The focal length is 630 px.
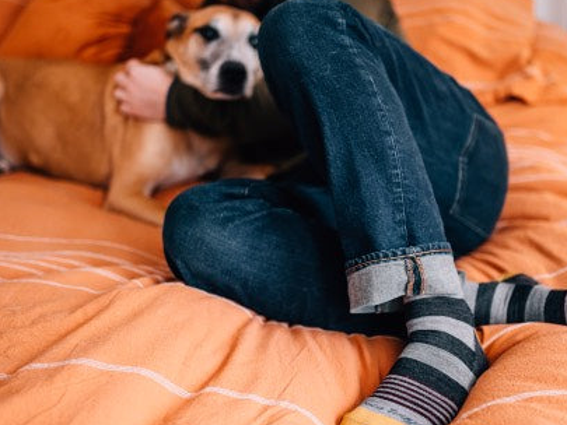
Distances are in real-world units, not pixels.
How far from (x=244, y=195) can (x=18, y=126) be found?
110 centimetres

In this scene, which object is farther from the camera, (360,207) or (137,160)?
(137,160)

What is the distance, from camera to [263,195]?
1.02m

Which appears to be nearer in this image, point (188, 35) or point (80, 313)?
point (80, 313)

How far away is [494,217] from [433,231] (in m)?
0.34

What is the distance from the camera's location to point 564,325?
83 centimetres

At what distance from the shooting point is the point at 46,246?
1.16 m

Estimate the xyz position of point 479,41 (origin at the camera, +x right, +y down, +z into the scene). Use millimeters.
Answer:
(551, -482, 1736)

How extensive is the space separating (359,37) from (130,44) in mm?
1252

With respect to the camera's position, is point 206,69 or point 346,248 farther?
point 206,69

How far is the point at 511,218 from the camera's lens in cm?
118

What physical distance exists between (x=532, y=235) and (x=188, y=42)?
3.12ft

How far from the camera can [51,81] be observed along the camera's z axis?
180cm

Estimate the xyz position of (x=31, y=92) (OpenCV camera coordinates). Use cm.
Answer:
(-70, -33, 181)

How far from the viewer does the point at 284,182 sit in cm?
108

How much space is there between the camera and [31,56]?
6.57 ft

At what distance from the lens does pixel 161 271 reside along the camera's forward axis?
108 centimetres

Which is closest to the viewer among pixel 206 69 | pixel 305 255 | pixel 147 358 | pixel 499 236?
pixel 147 358

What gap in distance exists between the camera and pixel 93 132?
1.72 m

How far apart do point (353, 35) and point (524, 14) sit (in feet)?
4.04

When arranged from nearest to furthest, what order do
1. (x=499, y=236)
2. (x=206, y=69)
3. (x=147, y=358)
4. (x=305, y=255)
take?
1. (x=147, y=358)
2. (x=305, y=255)
3. (x=499, y=236)
4. (x=206, y=69)

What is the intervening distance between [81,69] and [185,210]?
3.36 ft

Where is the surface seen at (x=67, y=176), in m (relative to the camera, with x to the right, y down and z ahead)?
(-0.59, -0.10, 1.78)
